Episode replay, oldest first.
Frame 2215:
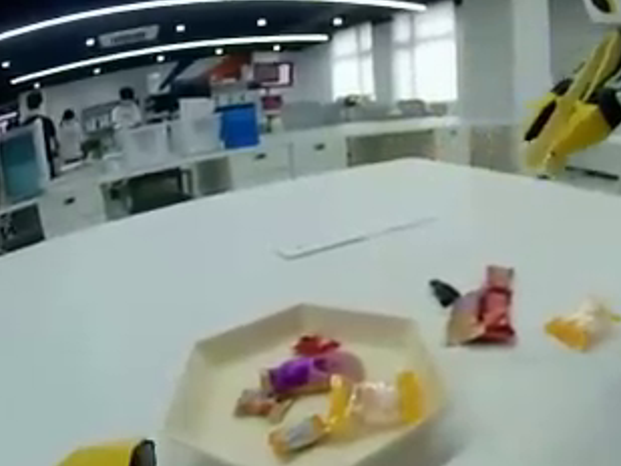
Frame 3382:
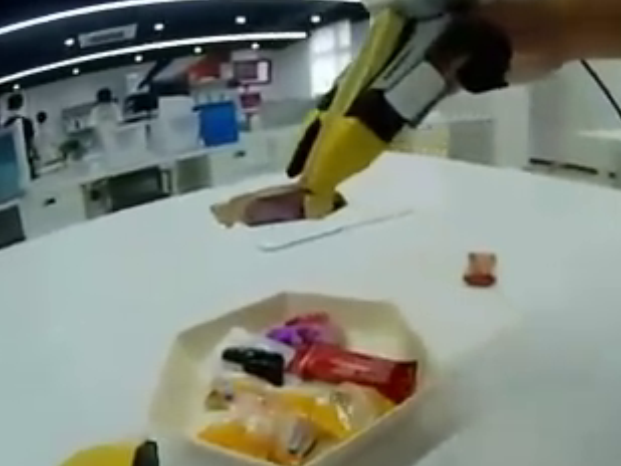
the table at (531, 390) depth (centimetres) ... 27.3
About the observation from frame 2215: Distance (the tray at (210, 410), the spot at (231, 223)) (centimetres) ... 59.2
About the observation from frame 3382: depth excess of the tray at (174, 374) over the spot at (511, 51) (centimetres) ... 8.5
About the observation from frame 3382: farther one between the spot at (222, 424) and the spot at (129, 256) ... spot at (129, 256)
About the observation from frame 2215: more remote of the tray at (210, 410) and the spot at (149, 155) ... spot at (149, 155)
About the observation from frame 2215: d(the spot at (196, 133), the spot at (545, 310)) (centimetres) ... 247.2
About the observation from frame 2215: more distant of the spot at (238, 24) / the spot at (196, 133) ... spot at (238, 24)
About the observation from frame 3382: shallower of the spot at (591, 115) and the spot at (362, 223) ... spot at (362, 223)
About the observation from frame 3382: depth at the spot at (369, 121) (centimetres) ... 23.2
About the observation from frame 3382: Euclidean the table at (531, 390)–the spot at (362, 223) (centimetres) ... 46.8
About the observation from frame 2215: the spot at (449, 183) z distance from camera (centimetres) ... 102.2
